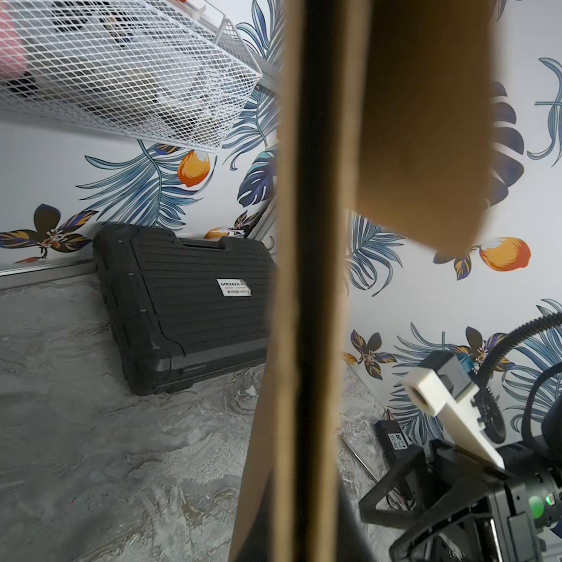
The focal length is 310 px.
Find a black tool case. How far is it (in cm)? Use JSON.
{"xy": [184, 291], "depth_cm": 52.4}
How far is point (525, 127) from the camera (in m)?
0.62
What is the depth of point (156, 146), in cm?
50.6
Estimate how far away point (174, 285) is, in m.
0.52
